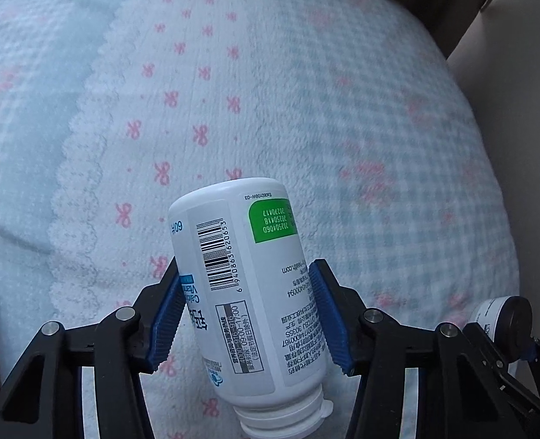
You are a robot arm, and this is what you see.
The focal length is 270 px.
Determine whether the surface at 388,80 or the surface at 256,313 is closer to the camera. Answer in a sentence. The surface at 256,313 is nearer the lens.
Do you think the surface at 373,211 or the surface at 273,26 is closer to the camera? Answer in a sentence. That's the surface at 373,211.
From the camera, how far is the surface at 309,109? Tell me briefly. Looks like 237 mm.
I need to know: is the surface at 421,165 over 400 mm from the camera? Nope.
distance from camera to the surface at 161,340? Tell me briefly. 76 mm, roughly.
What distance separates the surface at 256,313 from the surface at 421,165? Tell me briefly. About 246 mm apart.
